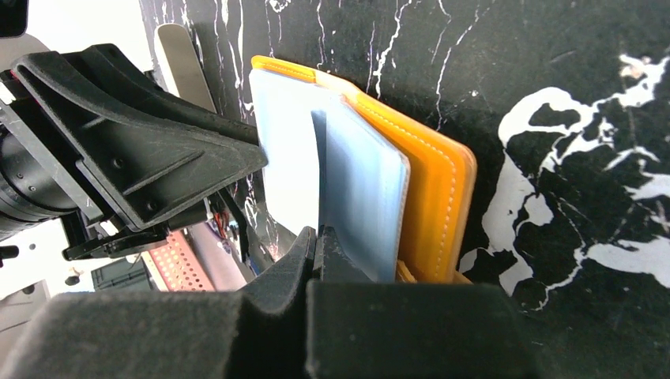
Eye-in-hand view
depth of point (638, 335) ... 3.1 inches
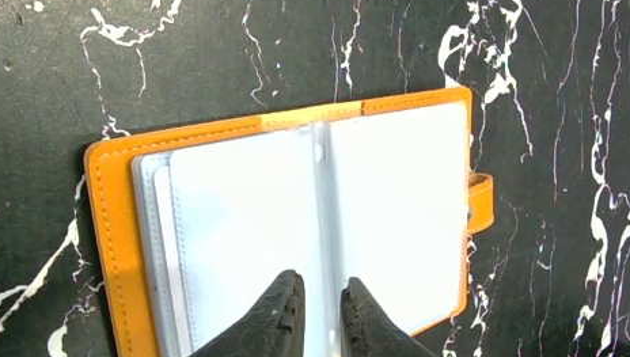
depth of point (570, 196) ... 13.0 inches
